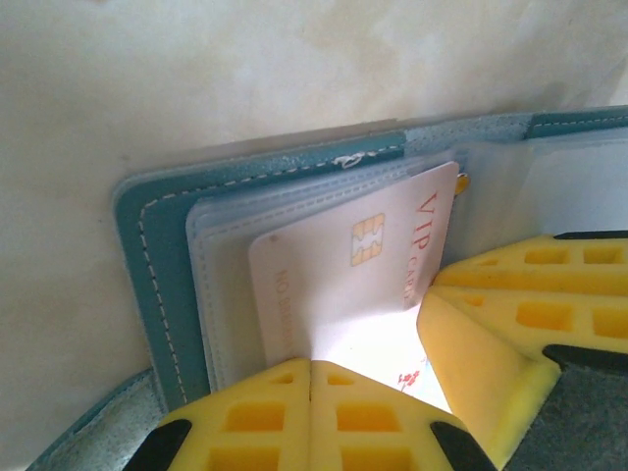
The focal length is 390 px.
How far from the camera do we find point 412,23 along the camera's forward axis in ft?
0.237

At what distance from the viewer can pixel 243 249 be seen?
69 millimetres

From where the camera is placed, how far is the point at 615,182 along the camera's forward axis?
0.118 meters

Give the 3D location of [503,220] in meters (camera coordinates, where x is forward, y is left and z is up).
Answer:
(0.106, -0.054, 0.005)

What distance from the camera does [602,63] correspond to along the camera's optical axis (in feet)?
0.377

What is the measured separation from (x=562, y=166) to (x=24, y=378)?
0.131 meters

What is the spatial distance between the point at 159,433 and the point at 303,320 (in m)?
0.036

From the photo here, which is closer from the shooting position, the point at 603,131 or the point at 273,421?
the point at 273,421

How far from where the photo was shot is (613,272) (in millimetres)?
86

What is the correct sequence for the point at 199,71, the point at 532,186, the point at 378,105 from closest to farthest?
the point at 199,71 < the point at 378,105 < the point at 532,186

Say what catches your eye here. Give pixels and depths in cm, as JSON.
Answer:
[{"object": "whitish credit card", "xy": [334, 276], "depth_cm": 8.4}]

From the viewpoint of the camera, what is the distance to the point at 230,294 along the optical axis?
0.236 feet

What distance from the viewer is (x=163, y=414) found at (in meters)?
0.084

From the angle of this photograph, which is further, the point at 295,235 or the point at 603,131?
the point at 603,131

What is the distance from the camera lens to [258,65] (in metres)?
0.061

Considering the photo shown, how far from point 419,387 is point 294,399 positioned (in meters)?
0.073

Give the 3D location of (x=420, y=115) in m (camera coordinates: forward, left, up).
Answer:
(0.085, -0.025, 0.027)
